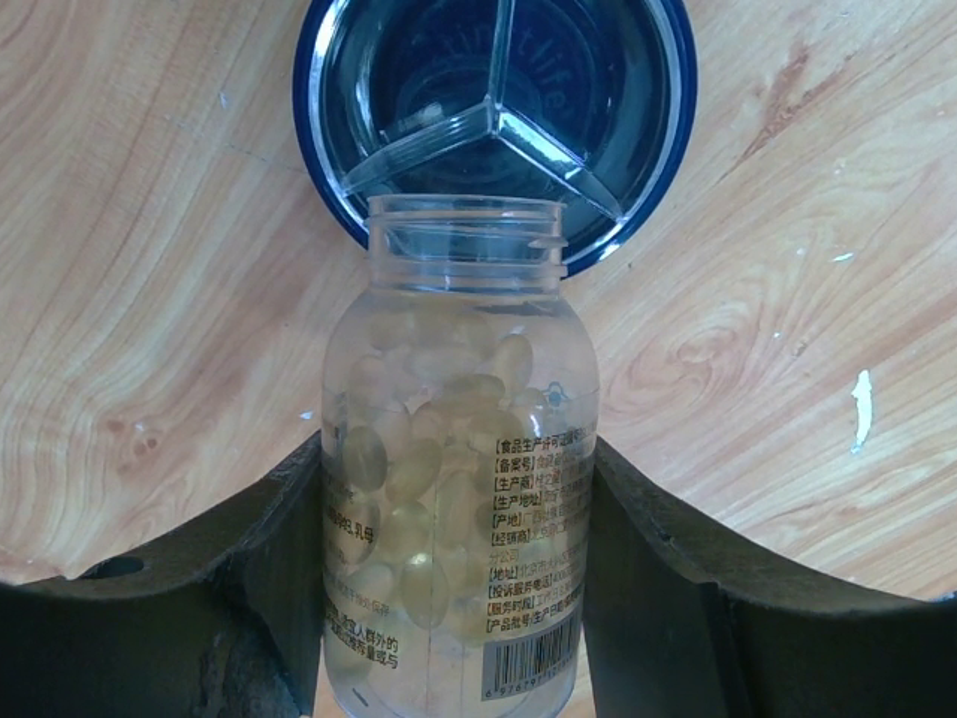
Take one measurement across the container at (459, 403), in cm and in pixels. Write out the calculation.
True size ≈ 4.5 cm
Opposite edges: (323, 456), (591, 456)
Size in the image = 591 − 323 = 268 px
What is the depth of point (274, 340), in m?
0.172
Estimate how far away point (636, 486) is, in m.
0.107
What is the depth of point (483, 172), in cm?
12.8
